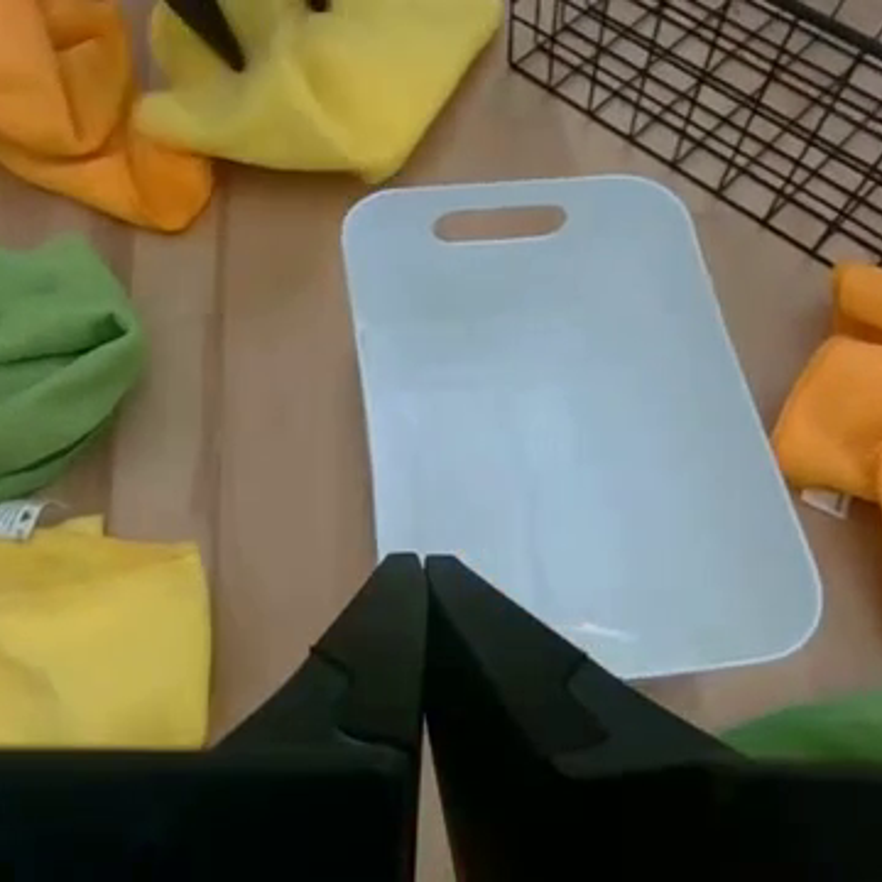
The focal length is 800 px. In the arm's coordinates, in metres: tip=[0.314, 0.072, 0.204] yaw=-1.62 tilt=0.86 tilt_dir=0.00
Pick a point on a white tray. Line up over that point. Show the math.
White tray: at (574, 466)
Spot straight below the gripper: (413, 763)
Error right in the image ~ 0.073 m
Error up in the image ~ 0.120 m
Image right, in the arm's axes = (cos(yaw), sin(yaw)) = (cos(-1.62), sin(-1.62)) = (-0.049, -0.999)
Image up, in the arm's axes = (-sin(yaw), cos(yaw)) = (0.999, -0.049)
Move = error right * image right + error up * image up = 0.073 * (-0.049, -0.999) + 0.120 * (0.999, -0.049) = (0.116, -0.079) m
Goal = tip + move = (0.314, 0.072) + (0.116, -0.079) = (0.430, -0.007) m
Distance to move = sqrt(0.116**2 + (-0.079)**2) = 0.140 m
Already lined up (within 0.02 m)? 0.140 >= 0.02, so no
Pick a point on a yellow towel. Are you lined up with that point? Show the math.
Yellow towel: at (8, 645)
Spot straight below the gripper: (413, 763)
Error right in the image ~ -0.139 m
Error up in the image ~ 0.032 m
Image right, in the arm's axes = (cos(yaw), sin(yaw)) = (cos(-1.62), sin(-1.62)) = (-0.049, -0.999)
Image up, in the arm's axes = (-sin(yaw), cos(yaw)) = (0.999, -0.049)
Move = error right * image right + error up * image up = -0.139 * (-0.049, -0.999) + 0.032 * (0.999, -0.049) = (0.039, 0.137) m
Goal = tip + move = (0.314, 0.072) + (0.039, 0.137) = (0.353, 0.209) m
Distance to move = sqrt(0.039**2 + 0.137**2) = 0.142 m
Lined up (within 0.02 m)? 0.142 >= 0.02, so no
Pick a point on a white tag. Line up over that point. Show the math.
White tag: at (824, 501)
Spot straight below the gripper: (413, 763)
Error right in the image ~ 0.179 m
Error up in the image ~ 0.104 m
Image right, in the arm's axes = (cos(yaw), sin(yaw)) = (cos(-1.62), sin(-1.62)) = (-0.049, -0.999)
Image up, in the arm's axes = (-sin(yaw), cos(yaw)) = (0.999, -0.049)
Move = error right * image right + error up * image up = 0.179 * (-0.049, -0.999) + 0.104 * (0.999, -0.049) = (0.095, -0.184) m
Goal = tip + move = (0.314, 0.072) + (0.095, -0.184) = (0.409, -0.112) m
Distance to move = sqrt(0.095**2 + (-0.184)**2) = 0.207 m
Already lined up (within 0.02 m)? 0.207 >= 0.02, so no
